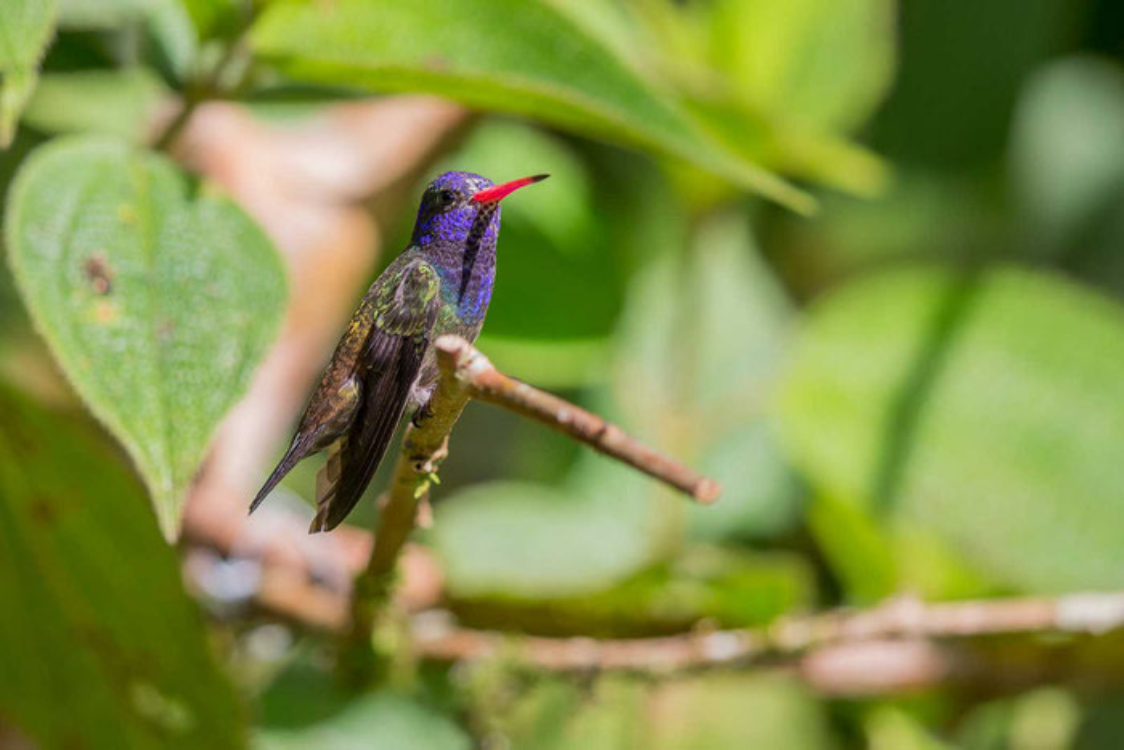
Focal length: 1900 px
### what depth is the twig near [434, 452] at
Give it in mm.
About 341 mm.

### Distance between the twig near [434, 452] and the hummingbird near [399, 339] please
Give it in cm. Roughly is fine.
Around 2 cm.

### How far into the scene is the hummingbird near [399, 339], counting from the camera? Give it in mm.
341 mm.

